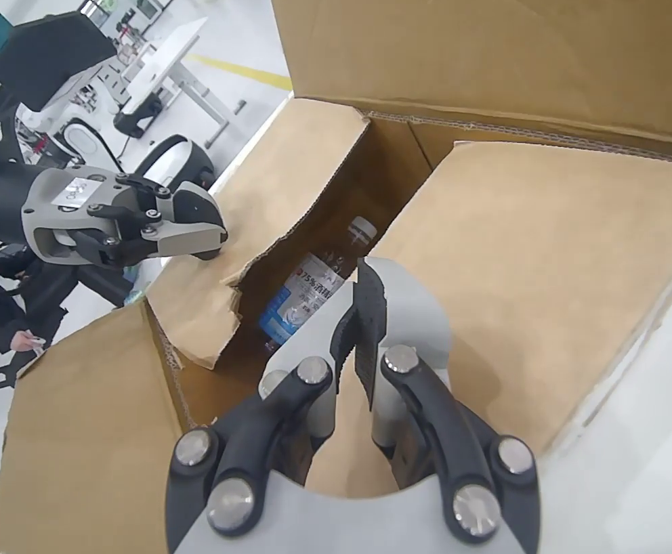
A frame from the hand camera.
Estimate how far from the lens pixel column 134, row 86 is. The camera is 199.6 centimetres from pixel column 134, row 86.
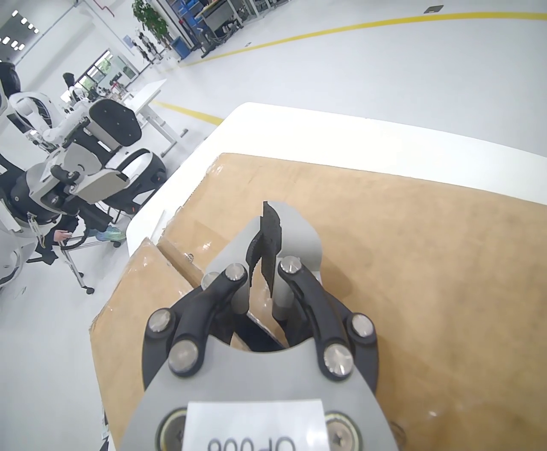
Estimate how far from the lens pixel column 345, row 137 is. The camera is 37.1 centimetres from pixel column 345, row 137.
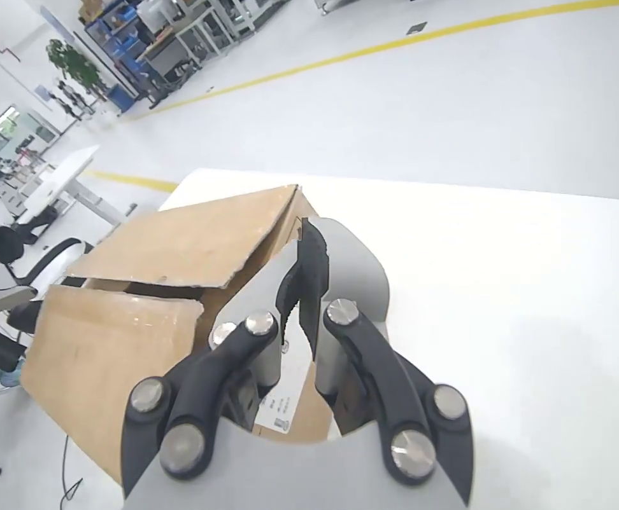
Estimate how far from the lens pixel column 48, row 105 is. The camera is 515.2 centimetres from pixel column 48, row 105.
